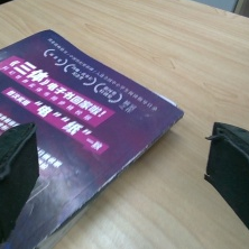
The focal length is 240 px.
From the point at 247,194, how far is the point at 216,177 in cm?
1.7

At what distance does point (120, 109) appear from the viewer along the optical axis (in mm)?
202

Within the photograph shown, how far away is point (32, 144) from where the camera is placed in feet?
0.29

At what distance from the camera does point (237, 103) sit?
0.827 ft

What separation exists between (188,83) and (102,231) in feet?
0.59

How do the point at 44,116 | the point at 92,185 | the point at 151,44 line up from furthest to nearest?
the point at 151,44
the point at 44,116
the point at 92,185

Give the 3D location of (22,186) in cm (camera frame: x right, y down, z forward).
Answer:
(-3.5, 2.1, 8.0)

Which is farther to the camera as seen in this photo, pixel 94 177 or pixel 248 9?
pixel 248 9

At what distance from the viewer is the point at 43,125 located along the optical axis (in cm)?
18.6

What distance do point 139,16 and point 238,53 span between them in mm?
153

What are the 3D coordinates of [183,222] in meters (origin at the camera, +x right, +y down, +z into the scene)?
(0.039, 0.067, 0.170)

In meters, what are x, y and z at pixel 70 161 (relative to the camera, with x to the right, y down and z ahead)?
(-0.038, 0.025, 0.166)

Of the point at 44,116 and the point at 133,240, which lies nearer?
the point at 133,240

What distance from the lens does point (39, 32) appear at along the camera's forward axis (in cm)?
26.9

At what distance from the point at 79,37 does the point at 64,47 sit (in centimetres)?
7.8

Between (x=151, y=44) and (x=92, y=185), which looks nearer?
(x=92, y=185)

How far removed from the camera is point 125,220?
0.17 m

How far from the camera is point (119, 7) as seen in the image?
394mm

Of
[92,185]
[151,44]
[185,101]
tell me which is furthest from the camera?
[151,44]

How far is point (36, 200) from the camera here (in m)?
0.14

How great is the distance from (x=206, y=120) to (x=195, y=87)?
4.6cm

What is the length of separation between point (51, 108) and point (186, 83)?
5.89 inches

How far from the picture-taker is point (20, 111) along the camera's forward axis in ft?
0.64
